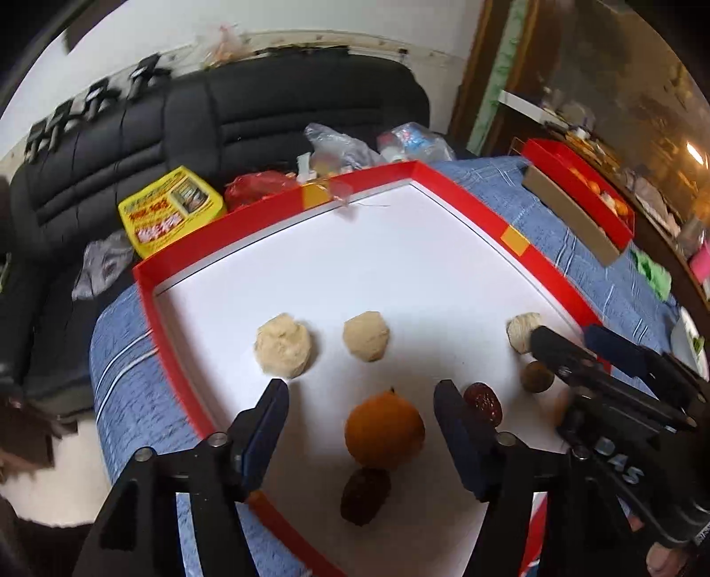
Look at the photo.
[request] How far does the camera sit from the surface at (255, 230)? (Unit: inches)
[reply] 6.6 inches.
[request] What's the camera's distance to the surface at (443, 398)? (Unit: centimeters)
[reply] 9.9 centimeters.
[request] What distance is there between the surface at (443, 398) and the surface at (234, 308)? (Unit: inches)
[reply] 4.7 inches.
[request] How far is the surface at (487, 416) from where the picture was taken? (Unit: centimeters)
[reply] 12.1 centimeters.
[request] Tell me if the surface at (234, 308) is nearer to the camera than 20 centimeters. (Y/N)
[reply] Y.
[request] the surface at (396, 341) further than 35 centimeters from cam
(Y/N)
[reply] N.
